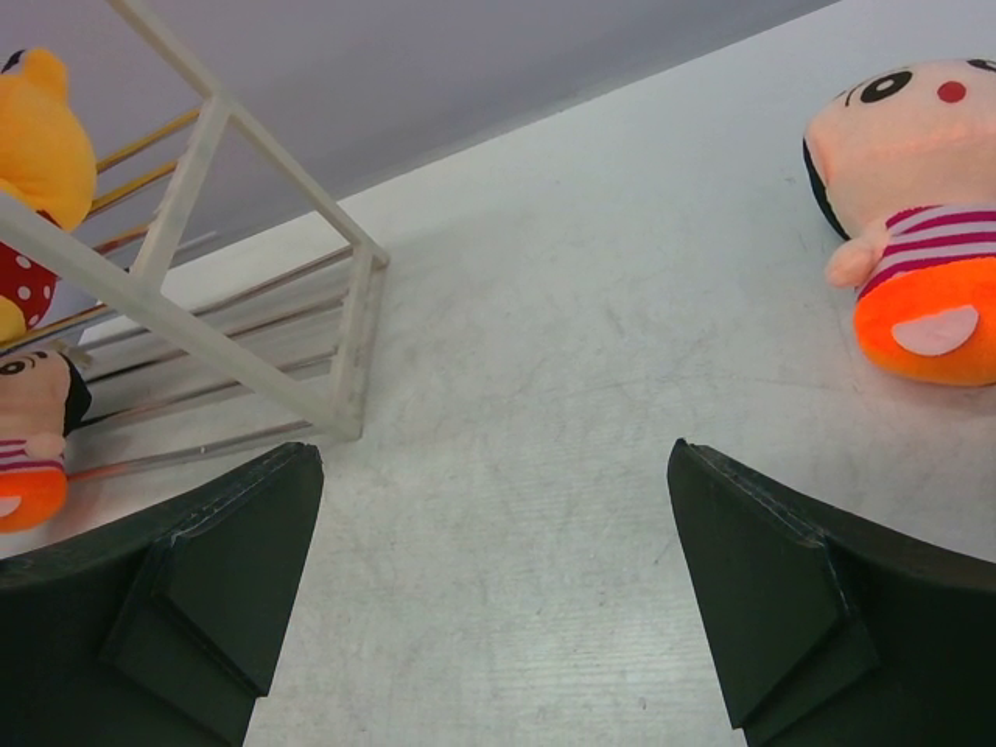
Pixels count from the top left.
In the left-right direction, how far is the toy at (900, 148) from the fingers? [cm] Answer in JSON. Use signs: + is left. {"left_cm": -19.1}
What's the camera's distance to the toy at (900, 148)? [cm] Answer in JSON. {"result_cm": 28.1}
